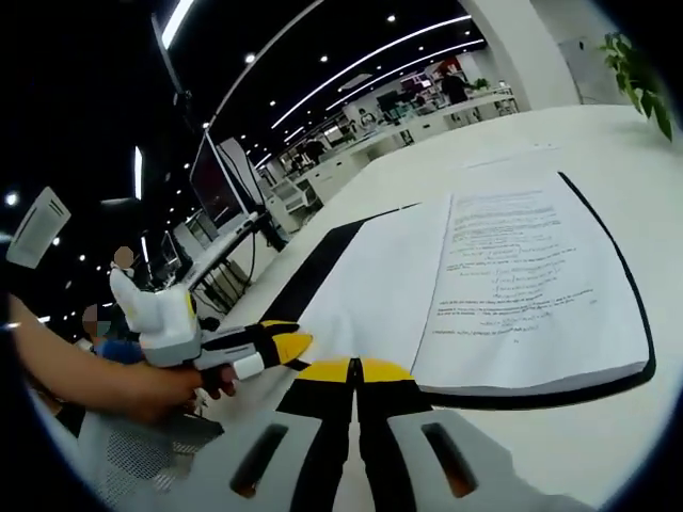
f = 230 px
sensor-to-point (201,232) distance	483 cm
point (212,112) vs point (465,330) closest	point (465,330)
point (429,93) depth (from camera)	346 cm
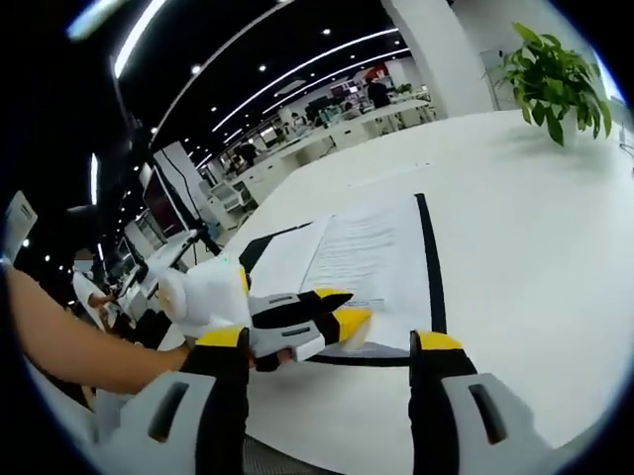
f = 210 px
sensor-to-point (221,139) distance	497 cm
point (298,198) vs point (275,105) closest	point (298,198)
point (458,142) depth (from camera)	50 cm
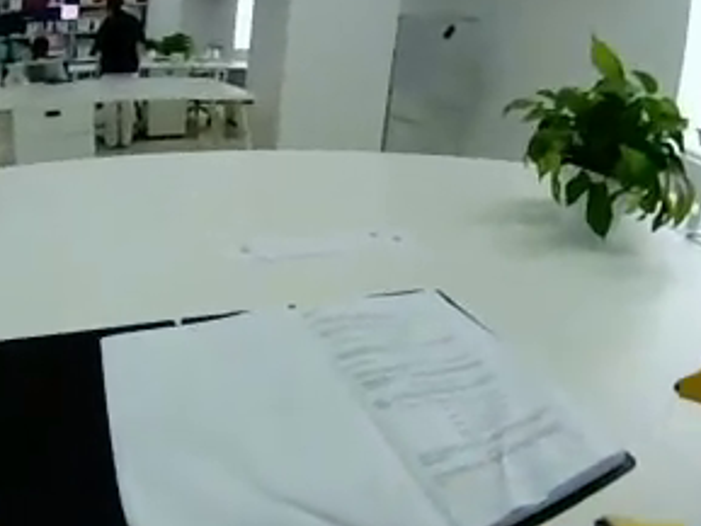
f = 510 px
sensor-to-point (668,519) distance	30 cm
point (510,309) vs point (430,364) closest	point (430,364)
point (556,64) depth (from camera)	267 cm
